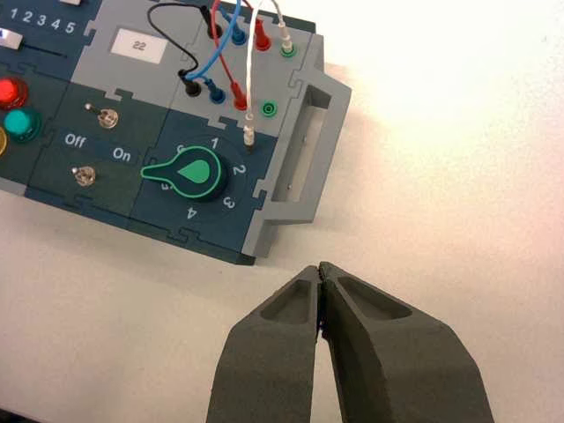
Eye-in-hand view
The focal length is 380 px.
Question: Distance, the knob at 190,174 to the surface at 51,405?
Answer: 301 mm.

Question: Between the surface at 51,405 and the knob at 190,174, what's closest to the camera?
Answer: The knob at 190,174.

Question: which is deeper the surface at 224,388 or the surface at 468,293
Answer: The surface at 468,293.

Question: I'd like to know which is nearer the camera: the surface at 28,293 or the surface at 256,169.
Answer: The surface at 256,169.

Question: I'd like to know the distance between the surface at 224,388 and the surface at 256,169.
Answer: 251 mm.

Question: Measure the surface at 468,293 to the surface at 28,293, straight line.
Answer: 460 mm.

